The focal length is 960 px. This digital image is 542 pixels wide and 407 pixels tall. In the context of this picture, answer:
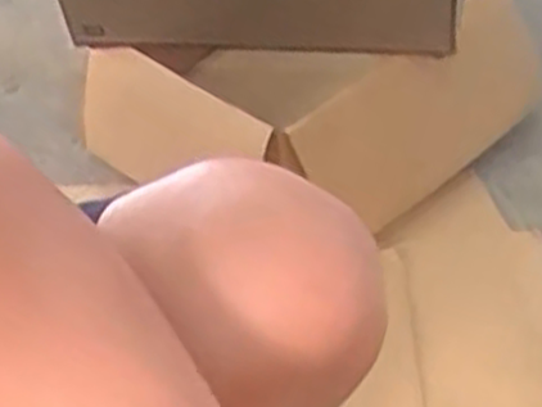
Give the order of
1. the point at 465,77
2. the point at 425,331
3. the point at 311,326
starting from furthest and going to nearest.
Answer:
the point at 465,77, the point at 425,331, the point at 311,326

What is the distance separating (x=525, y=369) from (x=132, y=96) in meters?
0.499

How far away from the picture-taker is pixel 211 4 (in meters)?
0.936

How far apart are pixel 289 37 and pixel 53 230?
64.8 cm

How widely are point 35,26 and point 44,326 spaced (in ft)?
3.902

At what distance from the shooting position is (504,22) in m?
1.017

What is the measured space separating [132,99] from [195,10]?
13.7 cm

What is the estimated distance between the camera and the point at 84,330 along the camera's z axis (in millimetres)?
285

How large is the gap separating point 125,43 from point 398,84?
27.9 cm

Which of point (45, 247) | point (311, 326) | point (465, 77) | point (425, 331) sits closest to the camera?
point (45, 247)

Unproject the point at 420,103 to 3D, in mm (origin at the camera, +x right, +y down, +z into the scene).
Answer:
(148, -98, 951)

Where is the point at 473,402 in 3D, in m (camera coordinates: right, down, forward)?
(0.173, 0.170, 0.801)

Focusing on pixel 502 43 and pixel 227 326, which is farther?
pixel 502 43

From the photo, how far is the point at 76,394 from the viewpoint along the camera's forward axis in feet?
0.895

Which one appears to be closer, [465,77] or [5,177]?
[5,177]

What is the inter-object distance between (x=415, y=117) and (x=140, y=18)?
0.950 ft

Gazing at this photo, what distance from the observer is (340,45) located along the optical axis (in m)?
0.925

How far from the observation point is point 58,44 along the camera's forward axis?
1.374 metres

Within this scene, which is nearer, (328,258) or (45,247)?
(45,247)

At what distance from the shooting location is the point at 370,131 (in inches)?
39.19

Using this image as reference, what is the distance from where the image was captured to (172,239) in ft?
1.182

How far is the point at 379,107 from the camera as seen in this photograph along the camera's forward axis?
38.28 inches

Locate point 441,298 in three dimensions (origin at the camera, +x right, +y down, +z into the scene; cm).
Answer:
(15.7, 8.8, 87.4)
